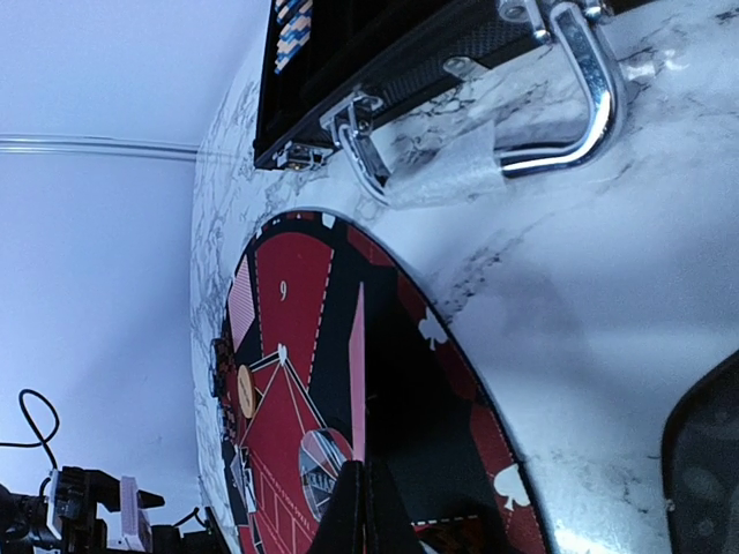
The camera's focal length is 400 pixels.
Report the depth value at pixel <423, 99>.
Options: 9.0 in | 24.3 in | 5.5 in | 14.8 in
5.5 in
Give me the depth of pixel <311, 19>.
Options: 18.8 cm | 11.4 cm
18.8 cm
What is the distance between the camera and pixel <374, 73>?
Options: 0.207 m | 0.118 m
0.118 m
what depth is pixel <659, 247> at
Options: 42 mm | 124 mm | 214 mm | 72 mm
72 mm
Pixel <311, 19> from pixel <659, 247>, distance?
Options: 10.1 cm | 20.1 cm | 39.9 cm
20.1 cm
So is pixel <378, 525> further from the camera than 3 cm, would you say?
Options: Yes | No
Yes
